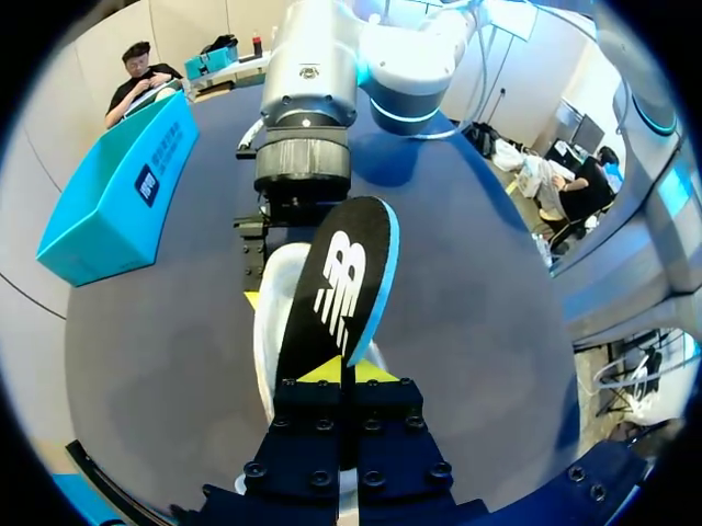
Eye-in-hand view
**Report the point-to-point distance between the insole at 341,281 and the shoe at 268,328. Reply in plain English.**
Going straight from the insole at 341,281 to the shoe at 268,328 covers 8.1 centimeters.

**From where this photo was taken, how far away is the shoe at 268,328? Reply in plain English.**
The shoe at 268,328 sits 15.6 centimeters from the camera.

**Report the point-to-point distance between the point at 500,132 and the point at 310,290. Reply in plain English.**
Straight-line distance, the point at 500,132 to the point at 310,290: 270.4 centimeters.

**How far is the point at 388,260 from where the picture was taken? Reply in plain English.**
The camera sees the point at 388,260 at a depth of 9.3 centimeters.

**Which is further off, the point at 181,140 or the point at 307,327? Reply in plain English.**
Depth comparison of the point at 181,140 and the point at 307,327: the farther is the point at 181,140.

